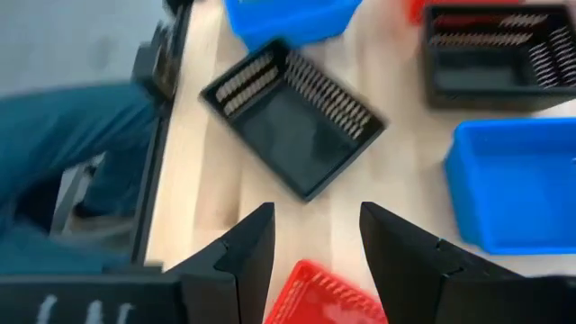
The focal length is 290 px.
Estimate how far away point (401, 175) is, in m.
0.306
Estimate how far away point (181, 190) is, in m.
0.312
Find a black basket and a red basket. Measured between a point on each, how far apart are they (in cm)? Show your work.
Black basket: pixel (307, 126), depth ≈ 33.0 cm
Red basket: pixel (320, 300), depth ≈ 26.5 cm
Gap in the image plane ≈ 16.6 cm
Depth gap = 33.0 - 26.5 = 6.5 cm
Straight-line distance = √(gap in the image plane² + depth gap²) = √(16.6² + 6.5²) = 17.8 cm
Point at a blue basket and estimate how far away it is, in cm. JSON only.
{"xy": [508, 163], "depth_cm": 30.1}
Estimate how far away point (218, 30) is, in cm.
38.9
